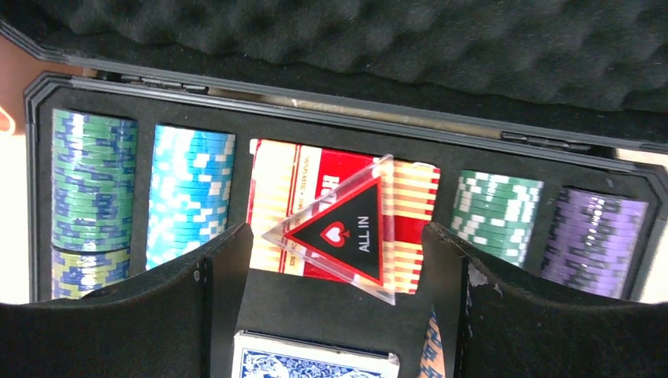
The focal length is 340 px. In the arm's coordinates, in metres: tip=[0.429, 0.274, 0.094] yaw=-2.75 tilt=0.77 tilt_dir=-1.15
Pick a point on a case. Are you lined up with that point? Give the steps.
Case: pixel (161, 83)
Spot straight below the gripper: (337, 224)
Offset right in the image ≈ -0.086 m
Offset up in the image ≈ 0.068 m
Image right, in the arm's axes = (cos(yaw), sin(yaw)) = (cos(-2.75), sin(-2.75)) = (-0.924, -0.382)
Image up, in the arm's axes = (-sin(yaw), cos(yaw)) = (0.382, -0.924)
Move = offset right × image right + offset up × image up = -0.086 × (-0.924, -0.382) + 0.068 × (0.382, -0.924) = (0.105, -0.030) m
New position = tip + move = (0.429, 0.274) + (0.105, -0.030) = (0.534, 0.244) m
Distance to move = √(0.105² + (-0.030)²) = 0.109 m
Lined up (within 0.02 m)? 0.109 ≥ 0.02, so no
